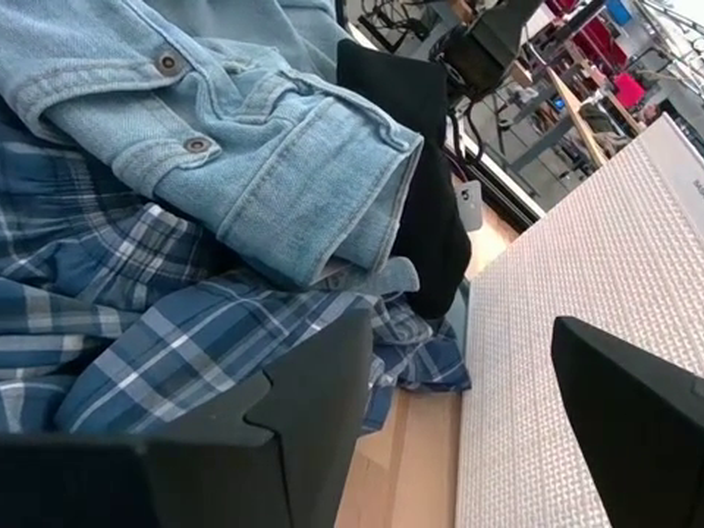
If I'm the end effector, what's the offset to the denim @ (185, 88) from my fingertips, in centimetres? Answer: Left 10 cm, then up 5 cm, then forward 9 cm
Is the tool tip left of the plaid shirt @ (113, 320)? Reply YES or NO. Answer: NO
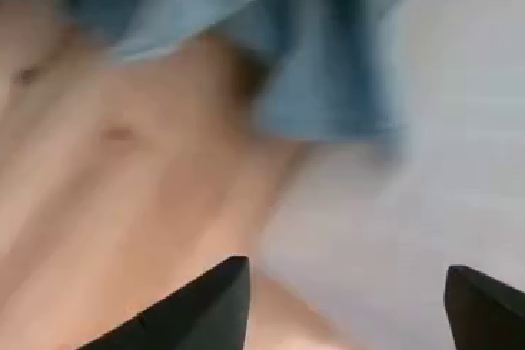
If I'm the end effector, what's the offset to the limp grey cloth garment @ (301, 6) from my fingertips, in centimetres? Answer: Left 1 cm, then up 7 cm, then forward 19 cm
